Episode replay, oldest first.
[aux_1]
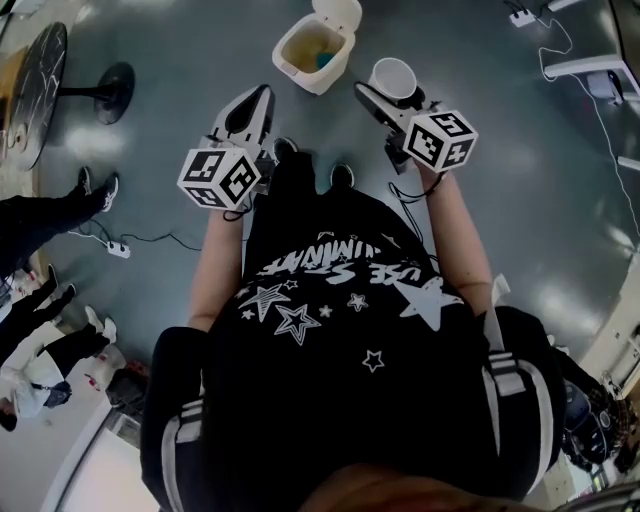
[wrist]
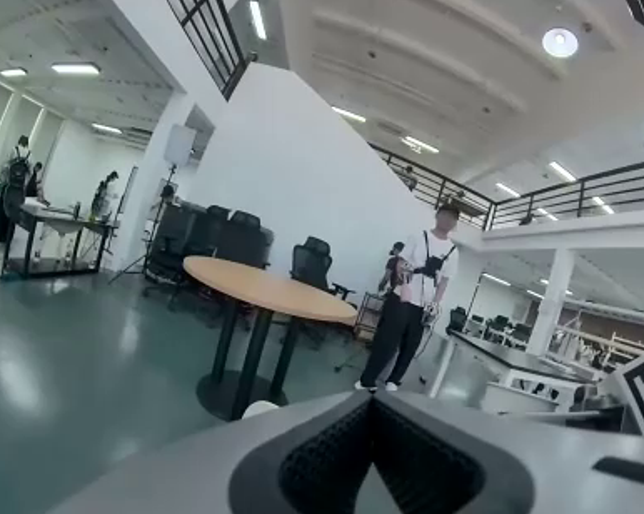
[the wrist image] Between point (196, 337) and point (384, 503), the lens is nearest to point (384, 503).
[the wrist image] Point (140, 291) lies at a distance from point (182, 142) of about 154cm.
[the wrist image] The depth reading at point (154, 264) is 275cm.
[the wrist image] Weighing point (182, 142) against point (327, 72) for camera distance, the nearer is point (182, 142).
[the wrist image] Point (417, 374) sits 262cm from the camera.
